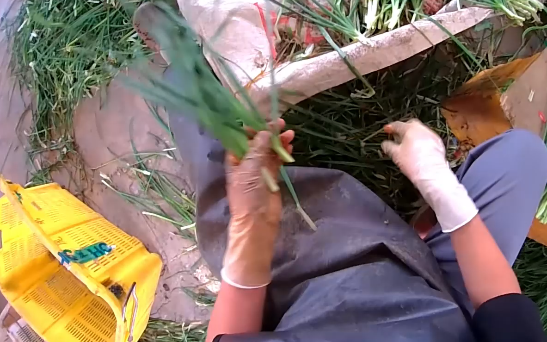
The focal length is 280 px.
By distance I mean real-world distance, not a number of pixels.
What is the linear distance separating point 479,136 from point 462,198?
16.98 inches

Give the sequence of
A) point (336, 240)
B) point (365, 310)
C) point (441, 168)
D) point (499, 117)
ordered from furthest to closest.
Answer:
1. point (499, 117)
2. point (336, 240)
3. point (441, 168)
4. point (365, 310)

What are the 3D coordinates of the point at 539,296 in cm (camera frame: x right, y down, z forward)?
(85.2, 41.3, 54.7)

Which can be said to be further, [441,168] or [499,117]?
[499,117]

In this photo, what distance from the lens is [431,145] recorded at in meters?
0.35

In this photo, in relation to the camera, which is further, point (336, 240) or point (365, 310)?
point (336, 240)

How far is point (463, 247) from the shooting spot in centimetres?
31.9

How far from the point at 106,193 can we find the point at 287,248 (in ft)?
2.57

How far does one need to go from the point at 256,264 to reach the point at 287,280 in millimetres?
79

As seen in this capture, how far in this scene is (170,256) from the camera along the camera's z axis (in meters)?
0.90

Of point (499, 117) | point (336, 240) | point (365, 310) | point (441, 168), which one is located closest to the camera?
point (365, 310)

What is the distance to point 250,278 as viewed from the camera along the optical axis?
349mm

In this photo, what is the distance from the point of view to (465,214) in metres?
0.30

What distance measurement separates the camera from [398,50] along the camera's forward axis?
0.40 metres

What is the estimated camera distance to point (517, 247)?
0.33m

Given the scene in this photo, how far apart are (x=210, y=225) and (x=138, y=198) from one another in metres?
0.56

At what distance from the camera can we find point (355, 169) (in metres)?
0.62

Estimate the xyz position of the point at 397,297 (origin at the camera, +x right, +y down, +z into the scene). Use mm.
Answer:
(136, 144, 276)

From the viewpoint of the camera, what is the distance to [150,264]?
31.57 inches

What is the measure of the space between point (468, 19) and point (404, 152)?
0.963 ft

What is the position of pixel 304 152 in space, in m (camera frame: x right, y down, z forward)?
(0.063, -0.038, 0.571)

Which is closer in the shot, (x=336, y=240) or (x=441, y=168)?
(x=441, y=168)

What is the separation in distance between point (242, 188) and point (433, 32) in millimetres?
395
